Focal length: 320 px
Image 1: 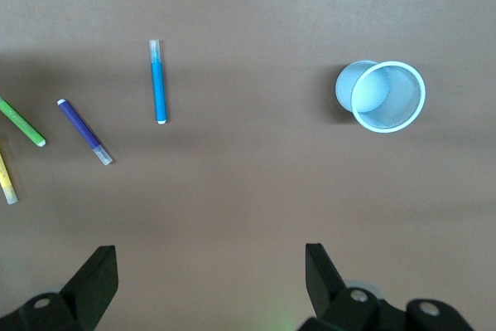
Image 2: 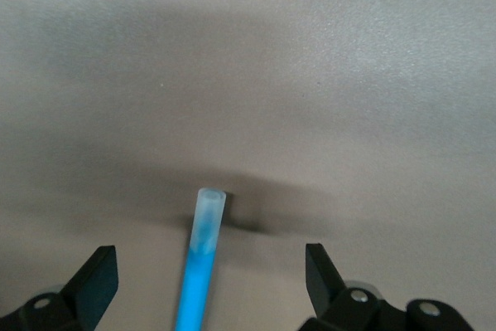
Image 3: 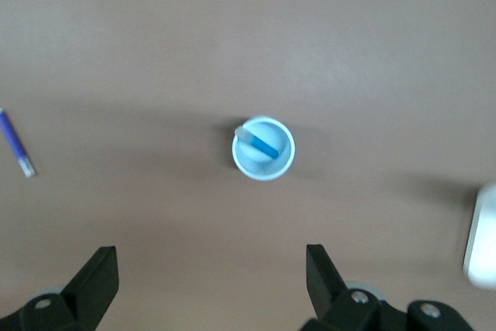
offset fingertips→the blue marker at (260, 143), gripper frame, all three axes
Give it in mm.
right: 56 mm / up: 7 mm / forward: 328 mm
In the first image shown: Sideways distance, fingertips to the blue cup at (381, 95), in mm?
right: 239 mm
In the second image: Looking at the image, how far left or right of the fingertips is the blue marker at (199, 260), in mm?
left: 8 mm
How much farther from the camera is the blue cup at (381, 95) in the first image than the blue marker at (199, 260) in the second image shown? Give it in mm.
303 mm
